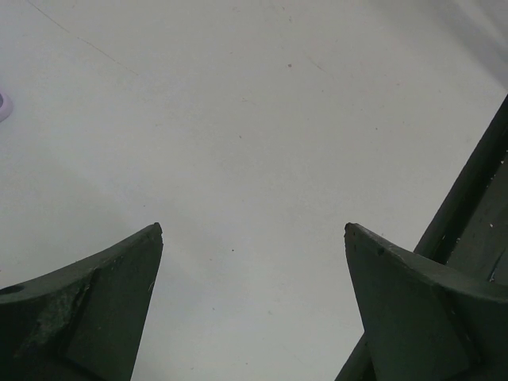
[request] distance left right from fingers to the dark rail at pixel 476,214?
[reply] Estimate: 11.0in to the right.
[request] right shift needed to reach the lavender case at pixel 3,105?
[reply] No
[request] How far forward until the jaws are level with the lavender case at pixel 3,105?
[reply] Still 5.6in.
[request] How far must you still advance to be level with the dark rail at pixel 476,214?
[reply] Approx. 5.6in.
